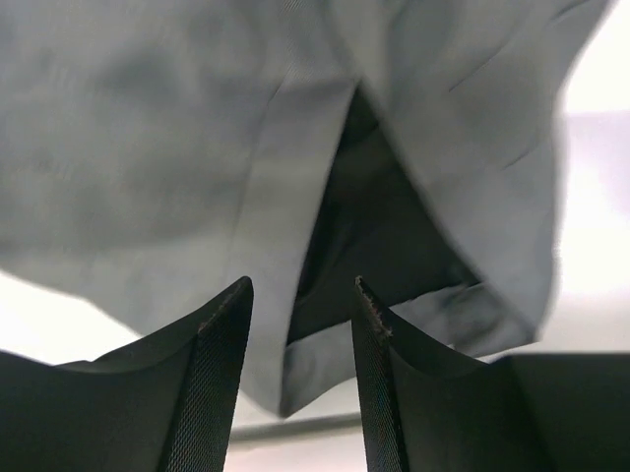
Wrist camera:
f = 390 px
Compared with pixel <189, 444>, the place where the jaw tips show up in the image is higher.
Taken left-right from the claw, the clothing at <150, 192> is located 80 mm to the left.
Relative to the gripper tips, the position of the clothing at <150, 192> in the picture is higher.
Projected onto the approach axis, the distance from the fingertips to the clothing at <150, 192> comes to 63 mm.
